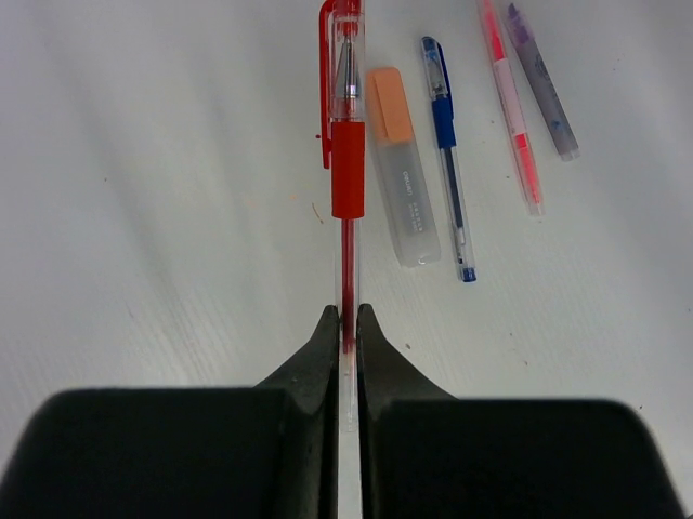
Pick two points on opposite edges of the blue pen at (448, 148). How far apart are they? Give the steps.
Real size ≈ 15.1 cm
Opposite edges: (431, 38), (470, 281)
Size in the image = √((470 - 431)² + (281 - 38)²) = 246 px
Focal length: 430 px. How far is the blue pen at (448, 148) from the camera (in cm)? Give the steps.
Depth = focal length · real size / size in the image = 430 · 15.1 / 246 = 26.4 cm
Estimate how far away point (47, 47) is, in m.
0.22
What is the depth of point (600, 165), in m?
0.29
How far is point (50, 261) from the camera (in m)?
0.22
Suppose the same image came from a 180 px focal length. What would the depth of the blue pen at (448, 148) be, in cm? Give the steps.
Depth = focal length · real size / size in the image = 180 · 15.1 / 246 = 11.0 cm
